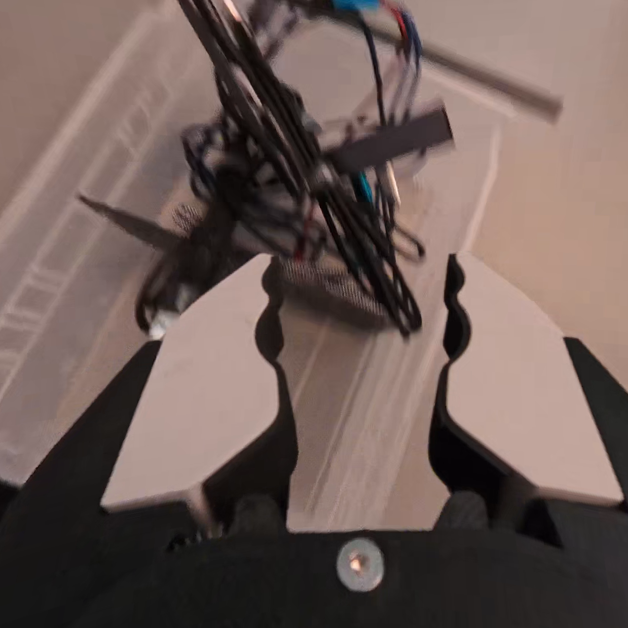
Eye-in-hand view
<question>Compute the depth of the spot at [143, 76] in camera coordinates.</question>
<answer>~0.237m</answer>
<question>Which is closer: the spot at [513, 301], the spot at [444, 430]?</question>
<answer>The spot at [444, 430]</answer>
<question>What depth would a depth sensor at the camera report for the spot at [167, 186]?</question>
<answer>~0.301m</answer>
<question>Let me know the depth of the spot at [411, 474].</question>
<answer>~0.290m</answer>
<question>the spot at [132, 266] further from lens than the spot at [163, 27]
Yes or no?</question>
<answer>Yes</answer>
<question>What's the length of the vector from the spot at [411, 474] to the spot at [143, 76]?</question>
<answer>~0.303m</answer>
